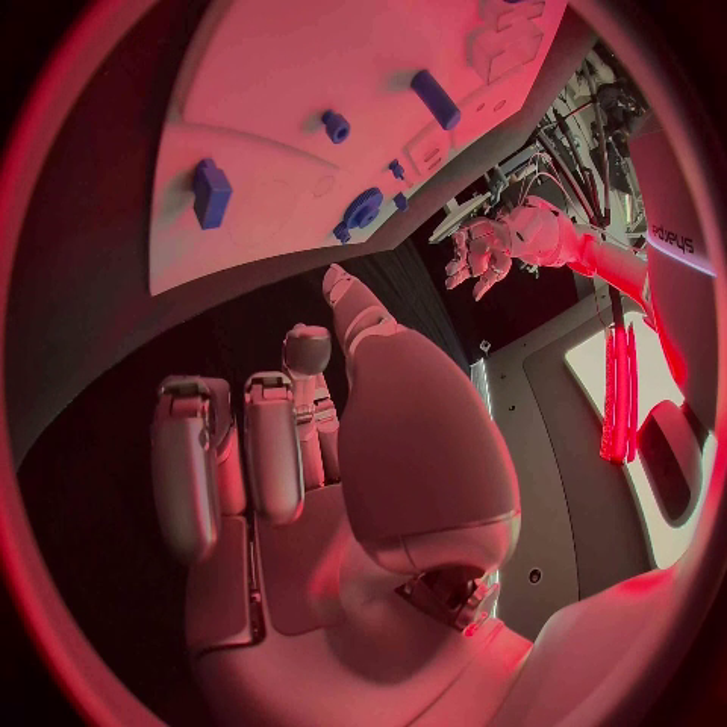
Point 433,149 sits 193 mm from the camera.
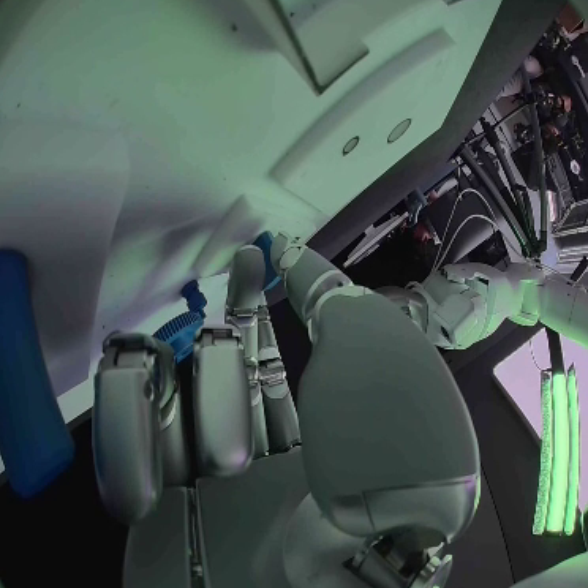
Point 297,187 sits 118 mm from the camera.
